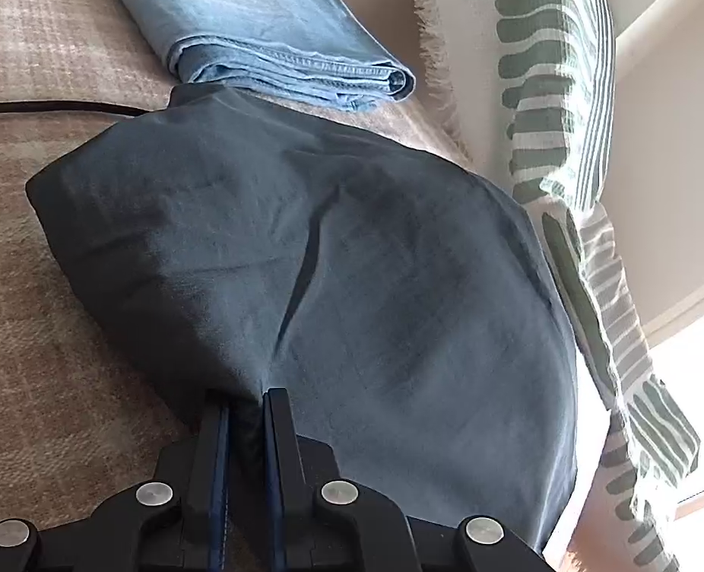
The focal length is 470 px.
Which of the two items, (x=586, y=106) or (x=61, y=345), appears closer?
(x=61, y=345)

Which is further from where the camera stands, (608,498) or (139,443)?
(608,498)

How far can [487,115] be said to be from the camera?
0.57 metres

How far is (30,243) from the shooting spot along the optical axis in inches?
5.16

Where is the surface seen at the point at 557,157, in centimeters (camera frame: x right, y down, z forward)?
(26.7, -15.6, 53.5)

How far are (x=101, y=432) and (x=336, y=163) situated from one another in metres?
0.14

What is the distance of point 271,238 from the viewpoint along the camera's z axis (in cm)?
15.4

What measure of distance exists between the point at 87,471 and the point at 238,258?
3.10 inches

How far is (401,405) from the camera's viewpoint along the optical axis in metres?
0.17

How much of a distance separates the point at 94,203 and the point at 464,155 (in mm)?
524

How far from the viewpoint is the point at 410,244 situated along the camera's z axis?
205 millimetres

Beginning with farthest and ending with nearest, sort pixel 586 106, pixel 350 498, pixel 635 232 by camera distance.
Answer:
1. pixel 635 232
2. pixel 586 106
3. pixel 350 498

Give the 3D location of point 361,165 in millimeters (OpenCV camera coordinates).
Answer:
(6, -56, 213)

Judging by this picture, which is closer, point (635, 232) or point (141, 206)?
point (141, 206)

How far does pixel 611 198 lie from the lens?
106.5 centimetres

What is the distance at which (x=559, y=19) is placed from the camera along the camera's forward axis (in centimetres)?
49.9

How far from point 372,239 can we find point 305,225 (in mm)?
34

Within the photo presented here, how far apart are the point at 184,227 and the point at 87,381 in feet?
0.19

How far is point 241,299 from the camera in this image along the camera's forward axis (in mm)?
131

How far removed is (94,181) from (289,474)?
99 millimetres

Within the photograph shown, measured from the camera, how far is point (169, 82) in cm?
23.2

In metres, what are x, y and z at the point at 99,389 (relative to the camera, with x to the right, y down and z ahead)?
(-0.076, 0.033, 0.126)

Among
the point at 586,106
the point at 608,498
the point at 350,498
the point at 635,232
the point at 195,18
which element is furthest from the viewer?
the point at 635,232
